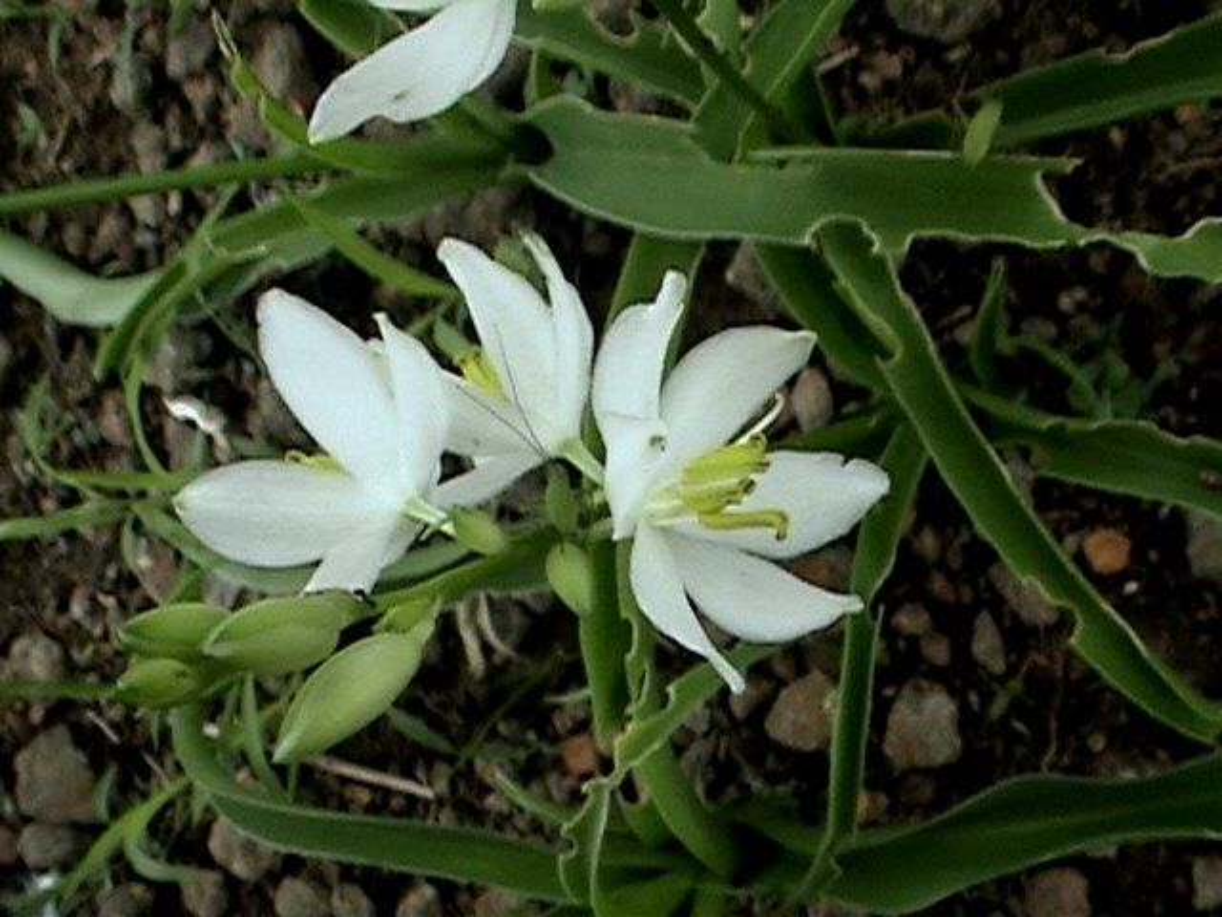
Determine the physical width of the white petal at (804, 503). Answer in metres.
0.009 metres
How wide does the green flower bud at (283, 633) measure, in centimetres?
0.6 centimetres
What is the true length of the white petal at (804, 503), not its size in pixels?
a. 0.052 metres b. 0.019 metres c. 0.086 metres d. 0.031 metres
b
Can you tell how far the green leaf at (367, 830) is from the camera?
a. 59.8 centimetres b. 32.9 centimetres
b
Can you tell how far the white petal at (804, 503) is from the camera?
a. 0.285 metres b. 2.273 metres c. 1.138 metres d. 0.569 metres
a
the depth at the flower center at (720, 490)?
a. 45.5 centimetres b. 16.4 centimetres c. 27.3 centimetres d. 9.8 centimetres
c
